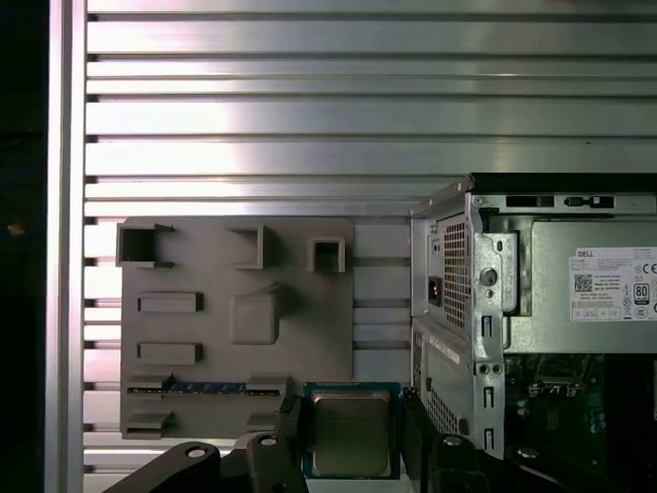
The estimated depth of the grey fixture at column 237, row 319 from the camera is 0.243 meters.
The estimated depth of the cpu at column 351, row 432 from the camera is 0.147 meters.
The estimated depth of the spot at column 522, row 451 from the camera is 0.106 meters.
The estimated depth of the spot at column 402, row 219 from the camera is 0.391 meters.
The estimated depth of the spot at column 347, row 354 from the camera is 0.383 meters.
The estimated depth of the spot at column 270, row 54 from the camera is 0.394 meters.
